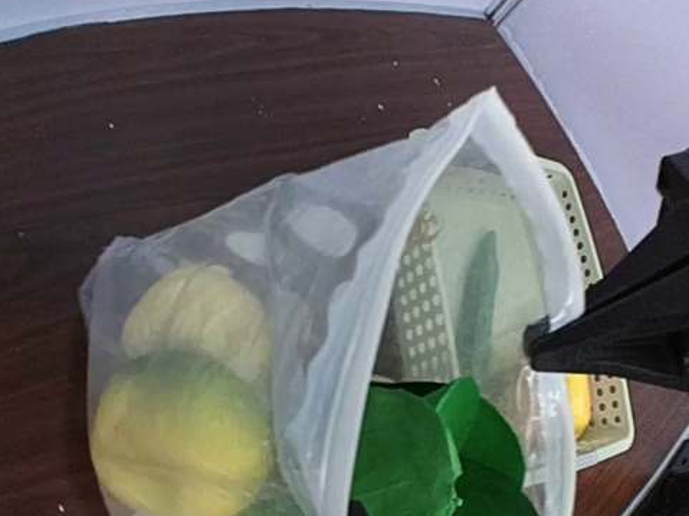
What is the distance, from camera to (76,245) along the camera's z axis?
0.33 m

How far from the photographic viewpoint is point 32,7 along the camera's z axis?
369 mm

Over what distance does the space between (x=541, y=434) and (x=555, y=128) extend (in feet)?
2.00

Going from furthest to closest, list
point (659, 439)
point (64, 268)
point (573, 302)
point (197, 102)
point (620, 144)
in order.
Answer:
1. point (620, 144)
2. point (659, 439)
3. point (197, 102)
4. point (64, 268)
5. point (573, 302)

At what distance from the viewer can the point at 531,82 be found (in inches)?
26.75

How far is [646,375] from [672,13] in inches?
25.18

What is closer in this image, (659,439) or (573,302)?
(573,302)

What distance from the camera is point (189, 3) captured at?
46.9 centimetres

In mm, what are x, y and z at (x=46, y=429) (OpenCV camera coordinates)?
(-201, 115, 270)

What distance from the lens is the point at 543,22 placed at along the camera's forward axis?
2.249 ft

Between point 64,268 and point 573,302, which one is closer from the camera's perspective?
point 573,302

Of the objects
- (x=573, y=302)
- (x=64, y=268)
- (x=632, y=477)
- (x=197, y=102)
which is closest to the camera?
(x=573, y=302)

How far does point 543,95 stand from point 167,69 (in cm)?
57.9

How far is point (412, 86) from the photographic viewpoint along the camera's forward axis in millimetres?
549

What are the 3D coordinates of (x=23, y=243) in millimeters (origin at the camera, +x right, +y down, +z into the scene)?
(-240, -12, 308)

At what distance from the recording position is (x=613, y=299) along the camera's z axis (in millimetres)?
140

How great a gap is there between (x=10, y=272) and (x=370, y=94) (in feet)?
1.30

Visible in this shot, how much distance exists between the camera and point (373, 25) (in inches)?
22.47

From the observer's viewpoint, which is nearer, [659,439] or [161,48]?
[161,48]

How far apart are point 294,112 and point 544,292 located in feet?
1.19

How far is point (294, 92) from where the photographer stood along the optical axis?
46.9 cm

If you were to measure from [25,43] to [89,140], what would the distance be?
5.58 inches

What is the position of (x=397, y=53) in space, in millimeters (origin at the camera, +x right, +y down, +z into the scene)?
(67, -254, 565)
